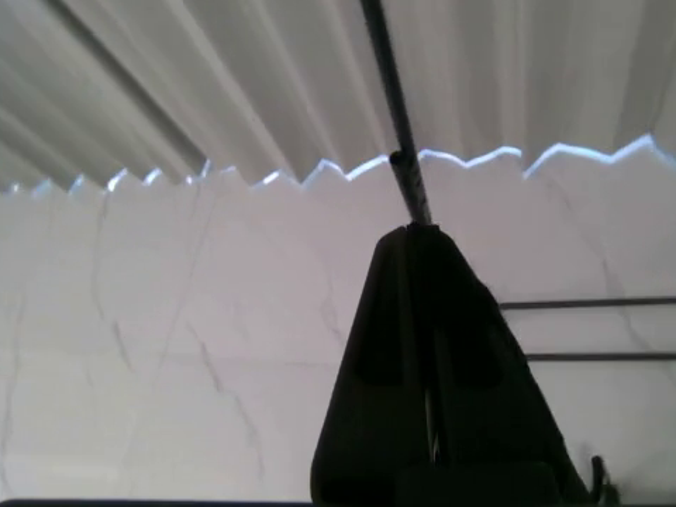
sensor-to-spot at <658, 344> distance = 1.04 m
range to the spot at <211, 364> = 1.42 m
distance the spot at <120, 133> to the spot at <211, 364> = 0.90 m
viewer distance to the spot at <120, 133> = 1.68 m
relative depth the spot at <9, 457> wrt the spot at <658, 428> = 0.51 m
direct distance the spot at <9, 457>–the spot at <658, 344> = 1.89 m
